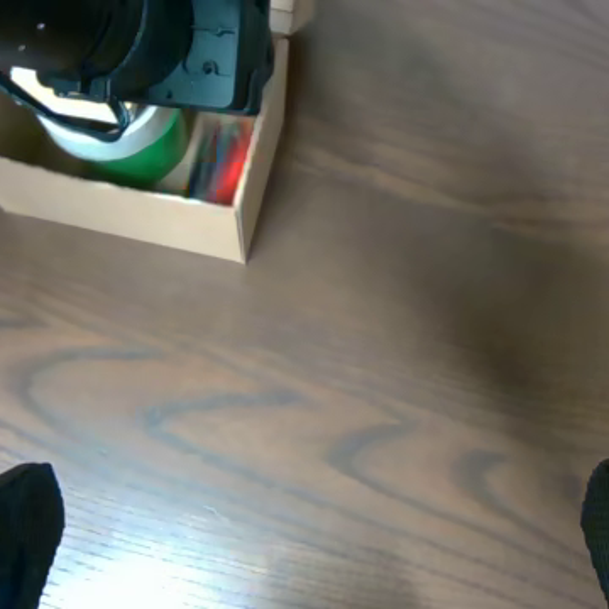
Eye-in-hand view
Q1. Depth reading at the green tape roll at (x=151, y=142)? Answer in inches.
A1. Looks like 15.1 inches.

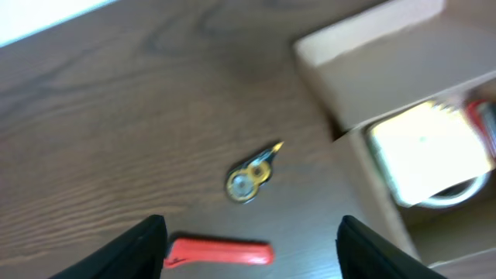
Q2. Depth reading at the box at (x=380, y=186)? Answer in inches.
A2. Looks like 8.8 inches.

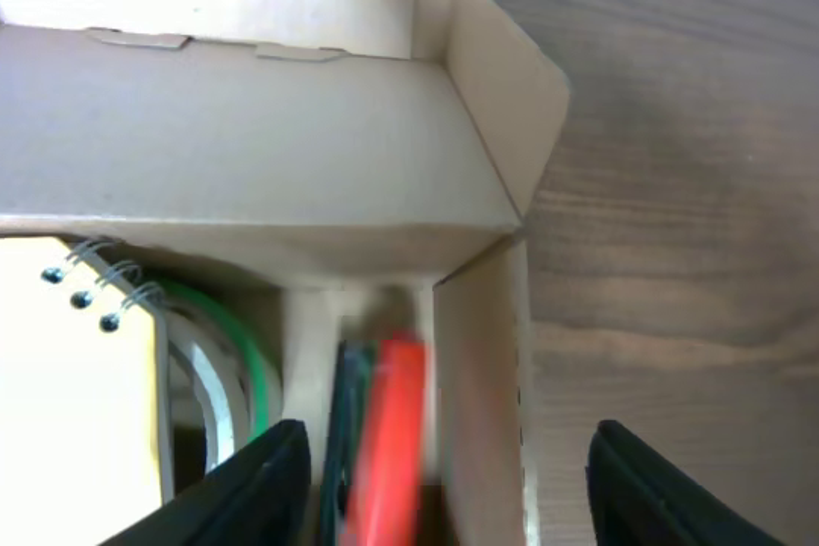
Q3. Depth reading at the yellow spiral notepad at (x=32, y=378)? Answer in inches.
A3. Looks like 4.2 inches.

